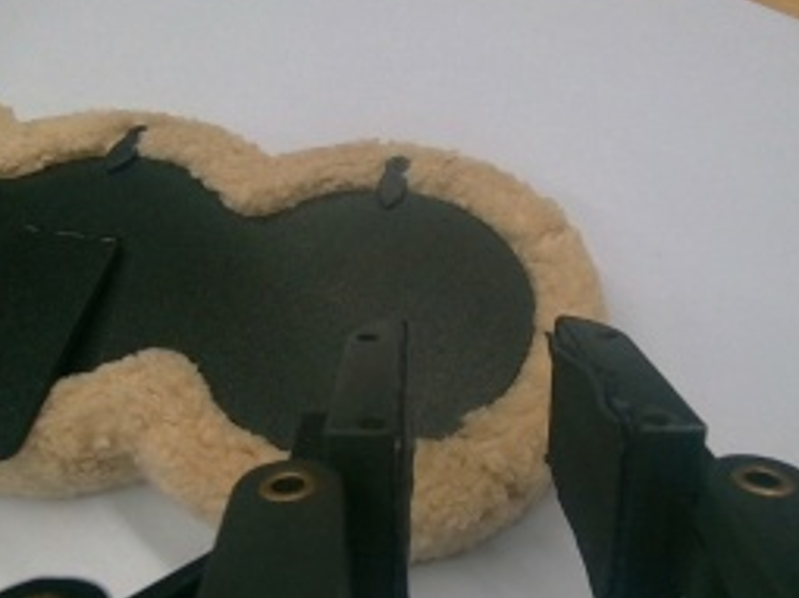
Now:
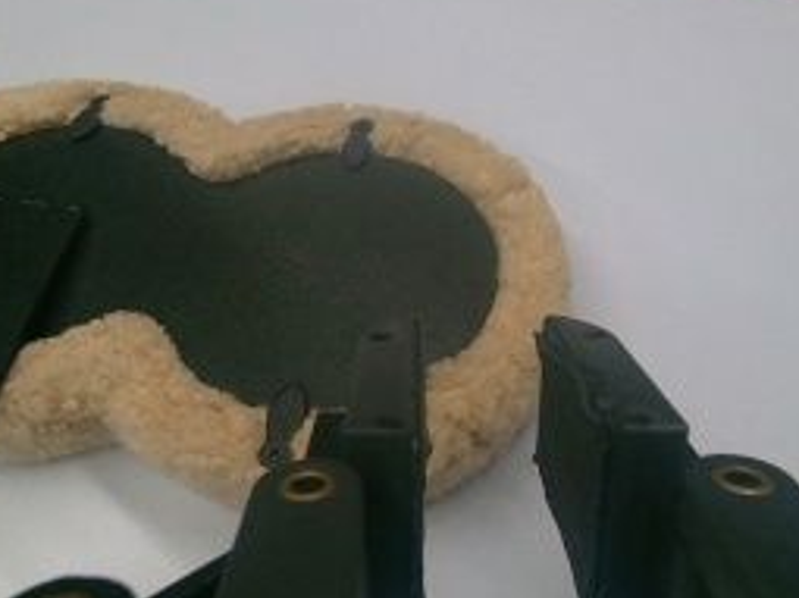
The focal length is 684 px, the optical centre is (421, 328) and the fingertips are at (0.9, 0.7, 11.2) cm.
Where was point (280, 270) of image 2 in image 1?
[314, 310]
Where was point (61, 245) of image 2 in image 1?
[95, 278]
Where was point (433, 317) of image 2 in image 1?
[469, 364]
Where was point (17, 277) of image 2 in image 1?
[51, 310]
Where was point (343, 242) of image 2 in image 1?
[377, 282]
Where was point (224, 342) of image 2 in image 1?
[256, 383]
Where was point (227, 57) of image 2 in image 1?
[261, 88]
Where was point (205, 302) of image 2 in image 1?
[239, 341]
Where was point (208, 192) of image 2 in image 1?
[243, 227]
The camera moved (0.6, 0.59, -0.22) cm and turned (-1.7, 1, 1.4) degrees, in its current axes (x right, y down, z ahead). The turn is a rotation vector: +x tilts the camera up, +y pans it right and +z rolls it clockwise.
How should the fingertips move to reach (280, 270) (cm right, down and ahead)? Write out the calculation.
Match in image 1: (314, 310)
Lens distortion: small
Corrected for the turn = (314, 310) rotated by (1.7, -1, -1.4) degrees = (301, 292)
Parallax in y = 292 - 270 = 22 px
Pixels from centre = 292 - 328 = -36 px
Depth = (focal length × move down - pixels from centre × move ahead) / parallax = (684 × 0.59 - (-36) × (-0.22)) / 22 = (403.56 - 7.92) / 22 = 395.64 / 22 = 18.0 cm
Right of the camera = (x - centre x) × depth / focal length = (280 - 421) × 18.0 / 684 = -3.7 cm
Down from the camera = (y - centre y) × depth / focal length = (270 - 328) × 18.0 / 684 = -1.5 cm
From the fingertips = (right, down, depth) - fingertips = (-3.7, -1.5, 18.0) - (0.9, 0.7, 11.2) = (-4.6, -2.2, 6.8) cm
Between the fingers? no
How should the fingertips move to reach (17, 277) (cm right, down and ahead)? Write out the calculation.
Match in image 1: (51, 310)
Lens distortion: small
Corrected for the turn = (51, 310) rotated by (1.7, -1, -1.4) degrees = (34, 299)
Parallax in y = 299 - 277 = 22 px
Pixels from centre = 299 - 328 = -29 px
Depth = (focal length × move down - pixels from centre × move ahead) / parallax = (684 × 0.59 - (-29) × (-0.22)) / 22 = (403.56 - 6.38) / 22 = 397.18 / 22 = 18.1 cm
Right of the camera = (x - centre x) × depth / focal length = (17 - 421) × 18.1 / 684 = -10.7 cm
Down from the camera = (y - centre y) × depth / focal length = (277 - 328) × 18.1 / 684 = -1.3 cm
From the fingertips = (right, down, depth) - fingertips = (-10.7, -1.3, 18.1) - (0.9, 0.7, 11.2) = (-11.6, -2.0, 6.9) cm
Between the fingers? no
